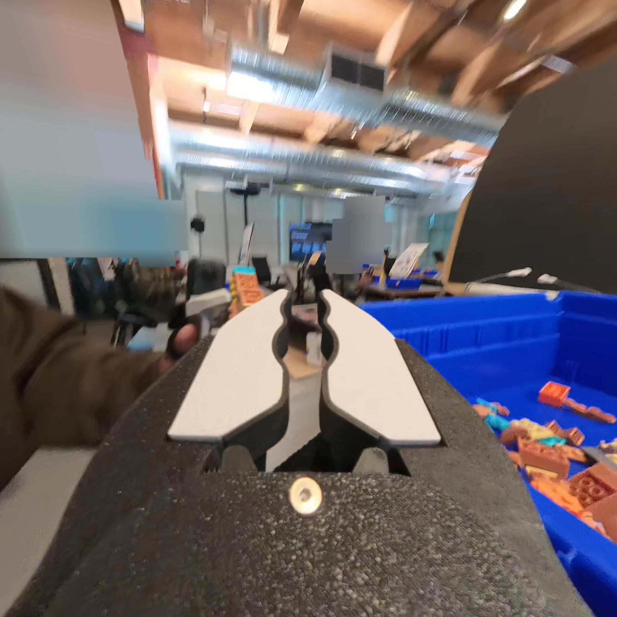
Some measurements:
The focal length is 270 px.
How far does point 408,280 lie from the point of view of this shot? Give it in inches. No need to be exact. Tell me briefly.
Point 408,280 lies at roughly 104in from the camera.
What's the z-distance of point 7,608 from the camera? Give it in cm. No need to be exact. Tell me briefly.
Point 7,608 appears at a camera distance of 16cm.
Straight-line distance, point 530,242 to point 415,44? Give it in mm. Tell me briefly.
A straight line from point 530,242 to point 415,44 would be 3281mm long.
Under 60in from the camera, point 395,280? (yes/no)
no
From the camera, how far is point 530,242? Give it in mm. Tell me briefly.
Point 530,242 lies at roughly 453mm from the camera.
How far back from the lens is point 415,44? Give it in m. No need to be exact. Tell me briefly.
The camera is separated from point 415,44 by 2.58m.
